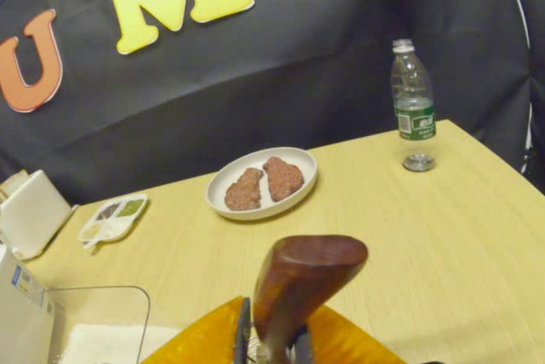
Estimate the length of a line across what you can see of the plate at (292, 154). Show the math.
True span ≈ 20.6 cm
Opposite edges: (210, 203), (316, 164)
Span in pixels = √((316 - 210)² + (203 - 164)²) = 113 px
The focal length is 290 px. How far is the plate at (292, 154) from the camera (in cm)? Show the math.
Distance = focal length · true span / span in pixels = 290 · 20.6 / 113 = 52.9 cm
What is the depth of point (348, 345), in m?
0.093
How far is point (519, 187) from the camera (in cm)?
31.0
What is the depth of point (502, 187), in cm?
32.6
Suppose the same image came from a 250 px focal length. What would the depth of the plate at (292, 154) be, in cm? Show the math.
Distance = focal length · true span / span in pixels = 250 · 20.6 / 113 = 45.6 cm
